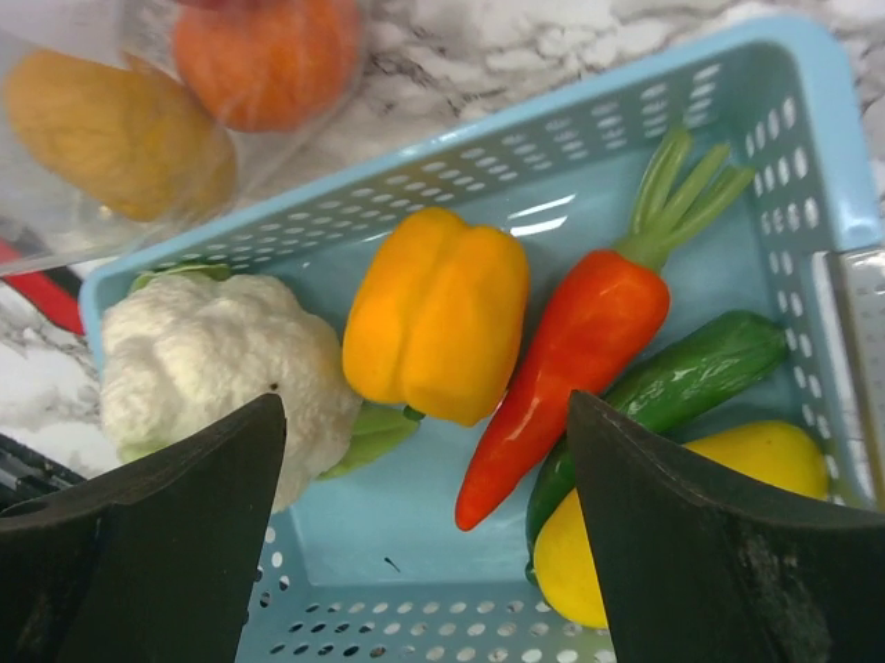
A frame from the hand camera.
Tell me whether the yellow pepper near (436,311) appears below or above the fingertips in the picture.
Above
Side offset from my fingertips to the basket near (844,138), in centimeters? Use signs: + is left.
-10.8
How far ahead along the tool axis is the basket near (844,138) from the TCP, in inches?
1.7
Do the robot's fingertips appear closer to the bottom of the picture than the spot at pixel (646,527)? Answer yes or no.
No
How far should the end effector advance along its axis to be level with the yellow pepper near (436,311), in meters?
0.054
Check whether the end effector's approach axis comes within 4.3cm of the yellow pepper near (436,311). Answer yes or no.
Yes
